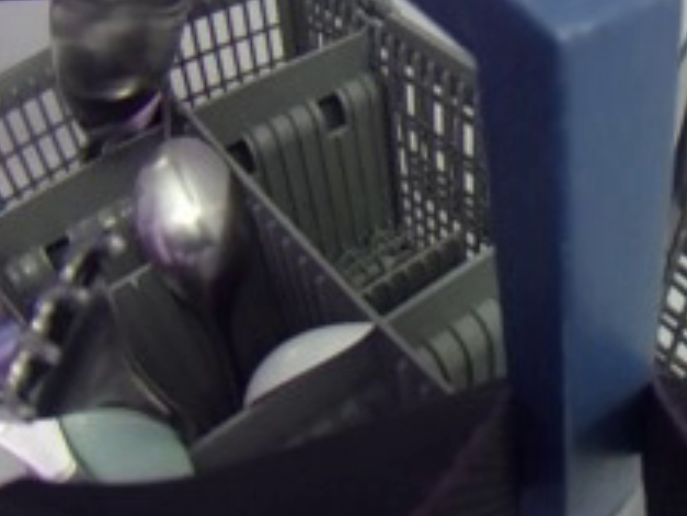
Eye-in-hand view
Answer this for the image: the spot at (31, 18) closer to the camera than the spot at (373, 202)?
no
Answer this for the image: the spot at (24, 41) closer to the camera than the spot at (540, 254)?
no
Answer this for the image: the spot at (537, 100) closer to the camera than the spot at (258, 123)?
yes
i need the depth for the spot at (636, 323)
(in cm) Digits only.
7.5
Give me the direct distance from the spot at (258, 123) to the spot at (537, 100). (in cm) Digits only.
23.1
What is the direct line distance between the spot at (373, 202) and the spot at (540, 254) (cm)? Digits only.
23.8
